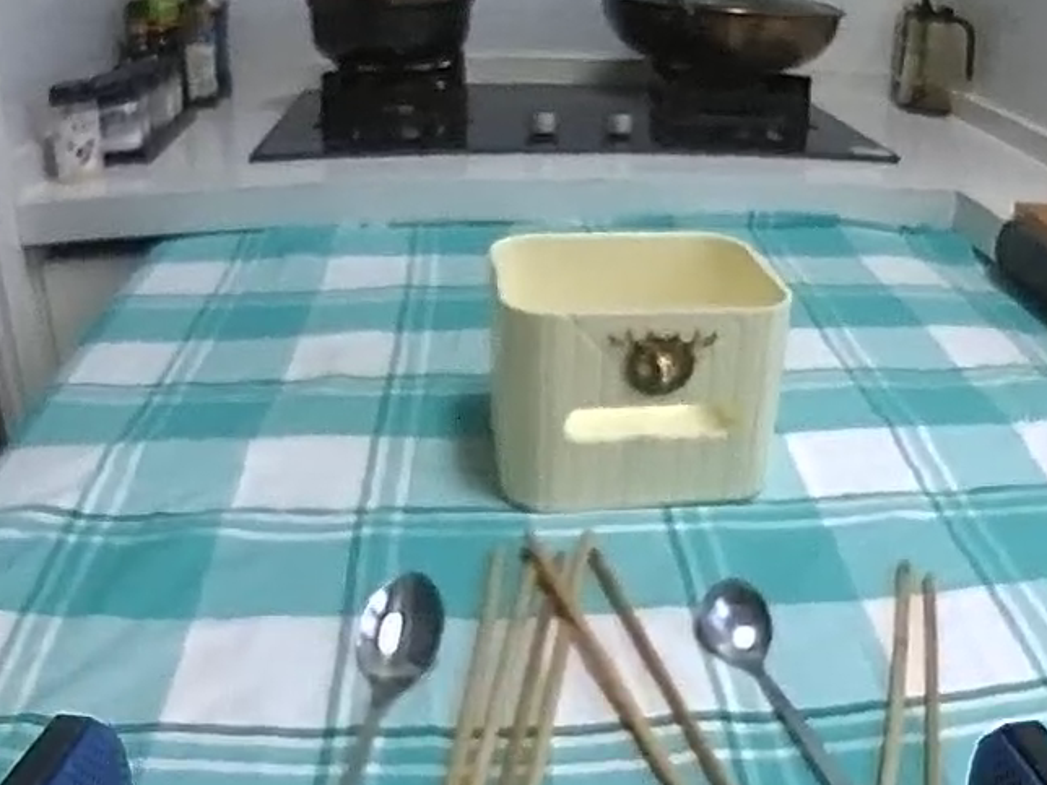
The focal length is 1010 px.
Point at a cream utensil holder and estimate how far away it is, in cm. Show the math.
Position in the image: (636, 368)
Edge pixels: (491, 372), (780, 369)
Size in the image = √((780 − 491)² + (372 − 369)²) = 289 px
Actual size ≈ 15.9 cm
Depth = focal length × actual size / size in the image = 1010 × 15.9 / 289 = 55.6 cm
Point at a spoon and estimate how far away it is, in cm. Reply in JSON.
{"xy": [402, 616], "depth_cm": 46.3}
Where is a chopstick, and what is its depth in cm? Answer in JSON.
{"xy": [717, 777], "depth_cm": 39.5}
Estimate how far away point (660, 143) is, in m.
1.114
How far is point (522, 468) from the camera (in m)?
0.566
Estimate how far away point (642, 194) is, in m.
1.006
